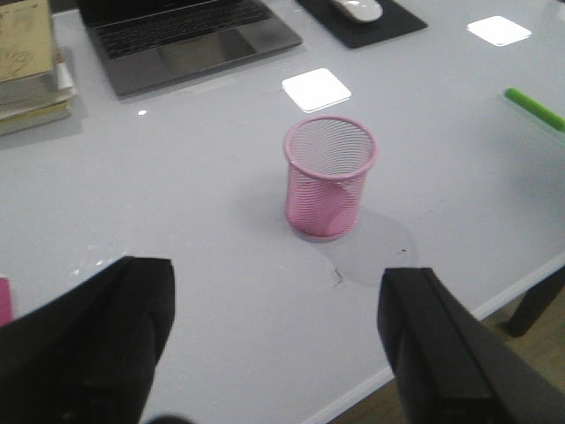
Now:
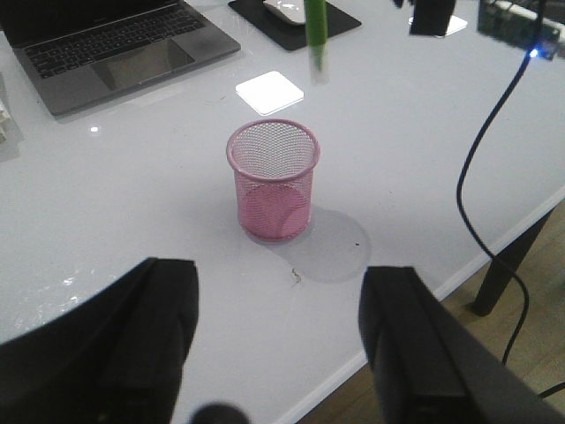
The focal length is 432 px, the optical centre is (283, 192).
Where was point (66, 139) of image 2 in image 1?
[128, 118]
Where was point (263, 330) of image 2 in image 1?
[301, 325]
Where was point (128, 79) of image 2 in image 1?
[190, 65]
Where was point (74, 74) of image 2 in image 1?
[140, 57]
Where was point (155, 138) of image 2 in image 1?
[211, 125]
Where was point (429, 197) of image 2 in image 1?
[483, 211]
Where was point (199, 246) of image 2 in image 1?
[245, 234]
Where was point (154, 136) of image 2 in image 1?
[210, 123]
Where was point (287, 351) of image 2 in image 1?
[323, 349]
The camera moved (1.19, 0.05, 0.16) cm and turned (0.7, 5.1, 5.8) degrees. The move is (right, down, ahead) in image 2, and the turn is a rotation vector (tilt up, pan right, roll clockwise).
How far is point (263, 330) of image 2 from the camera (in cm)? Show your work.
In image 1: (301, 325)
Lens distortion: small
Corrected for the turn = (301, 325) rotated by (-0.7, -5.1, -5.8) degrees = (276, 330)
Shift in x = 276 - 263 = 13 px
Pixels from centre = 276 - 283 = -7 px
Depth = (focal length * move right - pixels from centre * move ahead) / shift = (432 * 1.19 - (-7) * 0.16) / 13 = (514.08 - (-1.12)) / 13 = 515.2 / 13 = 39.6 cm
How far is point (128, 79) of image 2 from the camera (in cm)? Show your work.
In image 1: (190, 65)
Lens distortion: small
Corrected for the turn = (190, 65) rotated by (-0.7, -5.1, -5.8) degrees = (137, 80)
Shift in x = 137 - 128 = 9 px, too small to triangulate
Depth: about 64.3 cm
